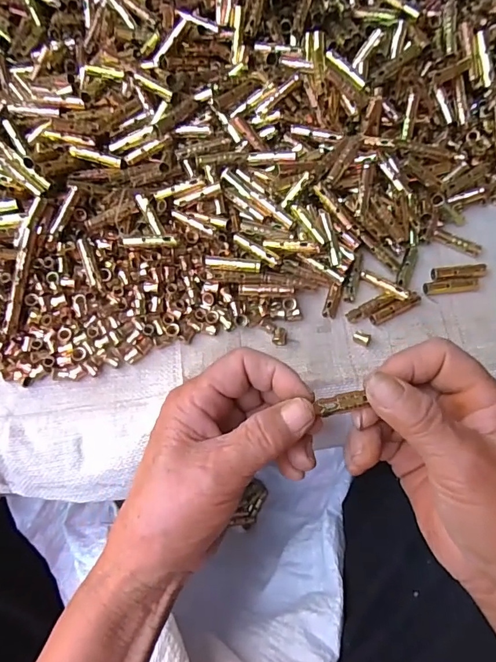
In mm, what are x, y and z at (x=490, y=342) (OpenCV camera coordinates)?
(173, 8, 319)

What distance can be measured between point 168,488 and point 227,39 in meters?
0.344

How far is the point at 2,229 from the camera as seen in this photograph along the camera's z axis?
0.330m

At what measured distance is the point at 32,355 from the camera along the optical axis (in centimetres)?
30.9

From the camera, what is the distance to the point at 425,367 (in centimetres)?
22.6

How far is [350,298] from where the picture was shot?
0.327m

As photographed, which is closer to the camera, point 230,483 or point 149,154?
point 230,483

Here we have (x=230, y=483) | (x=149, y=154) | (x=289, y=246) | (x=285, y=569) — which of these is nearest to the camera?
(x=230, y=483)

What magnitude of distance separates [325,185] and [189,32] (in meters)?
0.173

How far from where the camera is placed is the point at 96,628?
0.678 ft

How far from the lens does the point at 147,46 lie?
0.368 metres

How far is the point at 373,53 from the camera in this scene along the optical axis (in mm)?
333

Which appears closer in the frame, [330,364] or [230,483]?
[230,483]

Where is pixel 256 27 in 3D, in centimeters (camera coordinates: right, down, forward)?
(0.7, -23.6, 34.8)

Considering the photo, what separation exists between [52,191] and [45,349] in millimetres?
123

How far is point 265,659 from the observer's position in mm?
355

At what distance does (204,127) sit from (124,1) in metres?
0.142

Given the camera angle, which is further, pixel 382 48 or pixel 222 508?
pixel 382 48

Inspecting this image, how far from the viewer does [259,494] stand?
0.608 m

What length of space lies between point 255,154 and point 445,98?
150 mm

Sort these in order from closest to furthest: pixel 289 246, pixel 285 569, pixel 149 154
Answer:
pixel 289 246 < pixel 149 154 < pixel 285 569

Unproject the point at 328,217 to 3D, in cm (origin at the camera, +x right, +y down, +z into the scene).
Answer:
(5.7, -8.0, 31.8)

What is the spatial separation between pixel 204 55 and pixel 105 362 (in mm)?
261
